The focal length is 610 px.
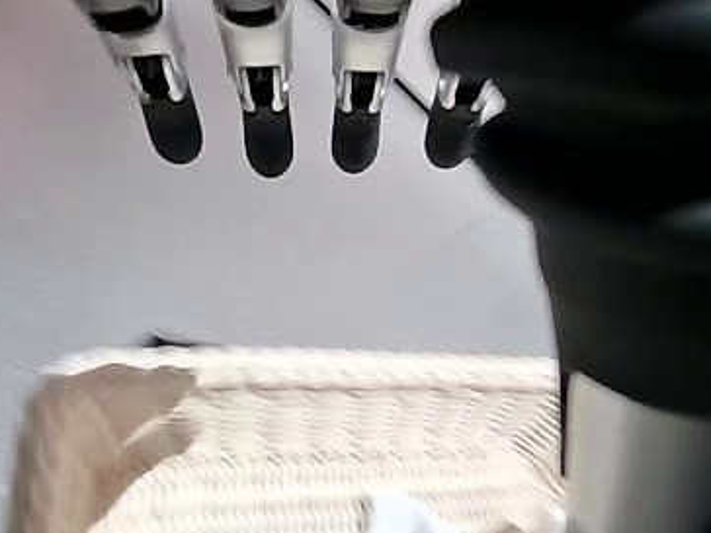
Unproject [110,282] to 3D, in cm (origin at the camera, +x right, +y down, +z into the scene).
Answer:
(-16.0, 1.0, 38.5)

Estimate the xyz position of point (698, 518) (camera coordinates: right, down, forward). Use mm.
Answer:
(57, 43, 107)

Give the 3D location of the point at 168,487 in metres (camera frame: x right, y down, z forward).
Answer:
(-0.099, 0.118, 0.307)

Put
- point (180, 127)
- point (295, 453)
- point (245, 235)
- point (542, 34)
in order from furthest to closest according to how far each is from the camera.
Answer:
1. point (245, 235)
2. point (295, 453)
3. point (180, 127)
4. point (542, 34)

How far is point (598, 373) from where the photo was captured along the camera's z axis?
0.283ft

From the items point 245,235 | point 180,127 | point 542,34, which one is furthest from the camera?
point 245,235

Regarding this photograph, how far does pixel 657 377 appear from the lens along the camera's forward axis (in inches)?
3.24

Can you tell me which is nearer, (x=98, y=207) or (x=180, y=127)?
(x=180, y=127)

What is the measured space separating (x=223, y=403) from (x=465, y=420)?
0.163 m

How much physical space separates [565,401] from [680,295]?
0.042 metres

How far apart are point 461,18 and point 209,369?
0.750 feet

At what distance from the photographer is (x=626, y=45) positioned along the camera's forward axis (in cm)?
5.9

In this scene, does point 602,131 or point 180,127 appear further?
point 180,127

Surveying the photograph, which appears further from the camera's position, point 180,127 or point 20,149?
point 20,149

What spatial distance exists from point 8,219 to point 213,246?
13.8cm

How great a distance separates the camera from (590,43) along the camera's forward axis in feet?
0.198

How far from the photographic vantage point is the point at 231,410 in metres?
0.296

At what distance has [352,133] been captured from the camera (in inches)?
8.15

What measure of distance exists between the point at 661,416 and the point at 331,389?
230 millimetres

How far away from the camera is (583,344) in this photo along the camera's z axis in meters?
0.086

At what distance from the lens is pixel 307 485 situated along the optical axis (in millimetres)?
340

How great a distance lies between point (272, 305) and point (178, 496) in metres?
0.166

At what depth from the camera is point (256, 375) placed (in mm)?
283
